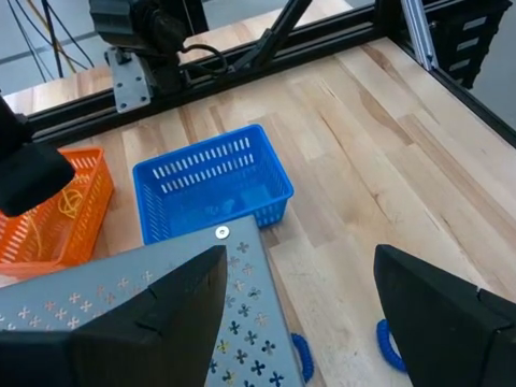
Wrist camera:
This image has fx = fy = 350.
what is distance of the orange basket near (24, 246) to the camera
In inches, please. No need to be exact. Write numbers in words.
sixteen inches
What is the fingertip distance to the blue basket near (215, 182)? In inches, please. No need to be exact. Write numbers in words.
thirteen inches
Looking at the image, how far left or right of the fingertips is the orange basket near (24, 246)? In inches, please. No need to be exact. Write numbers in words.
twelve inches to the left
